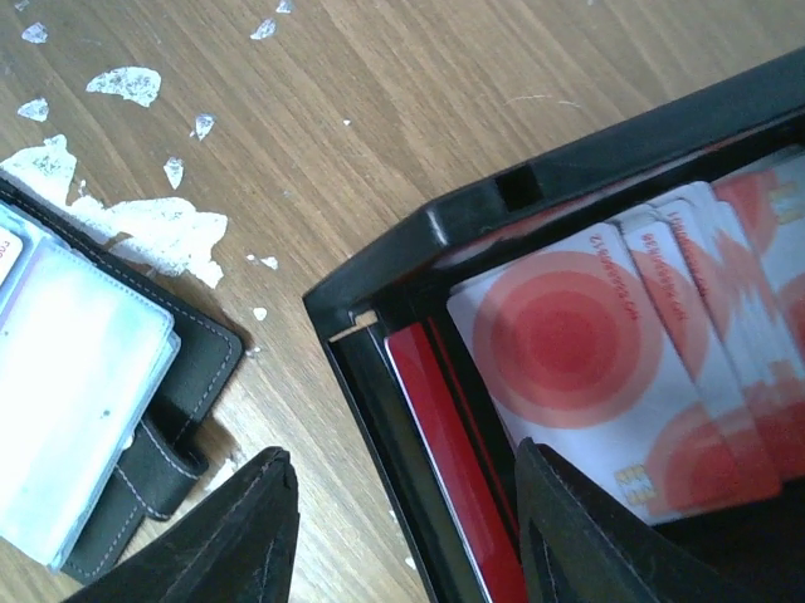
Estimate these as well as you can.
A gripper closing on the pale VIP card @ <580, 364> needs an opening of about 5 centimeters.
